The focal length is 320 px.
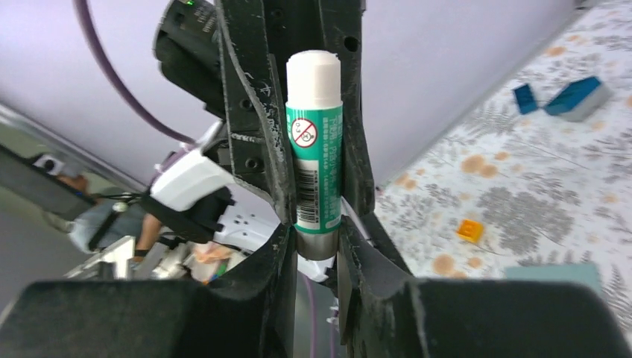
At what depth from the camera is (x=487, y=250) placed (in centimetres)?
53.0

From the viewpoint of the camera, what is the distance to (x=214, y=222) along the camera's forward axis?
49.9cm

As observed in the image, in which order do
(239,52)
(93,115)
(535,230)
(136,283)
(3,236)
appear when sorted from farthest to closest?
(3,236), (93,115), (535,230), (239,52), (136,283)

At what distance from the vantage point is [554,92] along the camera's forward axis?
61.7 centimetres

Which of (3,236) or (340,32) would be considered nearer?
(340,32)

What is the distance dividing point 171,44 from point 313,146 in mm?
175

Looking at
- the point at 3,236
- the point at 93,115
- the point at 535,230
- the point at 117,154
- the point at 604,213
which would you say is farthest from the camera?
the point at 3,236

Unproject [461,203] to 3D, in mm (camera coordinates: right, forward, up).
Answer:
(274, 618, -40)

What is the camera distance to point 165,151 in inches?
28.24

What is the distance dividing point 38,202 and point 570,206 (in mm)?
969

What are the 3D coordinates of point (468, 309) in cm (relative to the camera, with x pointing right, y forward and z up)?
(1.5, 3.2, -1.2)

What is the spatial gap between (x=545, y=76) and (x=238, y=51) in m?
0.735

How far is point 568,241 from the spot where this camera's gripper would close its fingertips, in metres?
0.477

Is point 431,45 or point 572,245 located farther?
point 431,45

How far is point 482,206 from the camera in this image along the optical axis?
22.98 inches

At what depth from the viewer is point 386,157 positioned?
2.815 ft

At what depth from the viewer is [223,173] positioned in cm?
34.9

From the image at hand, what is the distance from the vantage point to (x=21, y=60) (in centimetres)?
57.6

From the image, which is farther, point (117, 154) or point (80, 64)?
point (117, 154)

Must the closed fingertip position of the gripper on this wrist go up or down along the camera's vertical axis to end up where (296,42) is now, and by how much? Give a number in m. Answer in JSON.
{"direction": "up", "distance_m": 0.089}

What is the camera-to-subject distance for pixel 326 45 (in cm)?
14.3

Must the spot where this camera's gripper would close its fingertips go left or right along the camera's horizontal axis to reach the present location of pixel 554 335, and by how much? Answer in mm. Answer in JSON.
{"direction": "right", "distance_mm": 23}

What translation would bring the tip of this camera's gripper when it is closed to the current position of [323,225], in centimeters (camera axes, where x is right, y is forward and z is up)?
(0.2, -3.2, 0.3)

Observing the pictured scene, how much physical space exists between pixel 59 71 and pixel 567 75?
0.968m

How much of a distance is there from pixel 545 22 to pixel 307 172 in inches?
36.49

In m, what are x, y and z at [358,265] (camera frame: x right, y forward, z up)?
(0.011, 0.087, -0.023)

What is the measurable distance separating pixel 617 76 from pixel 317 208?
2.293ft
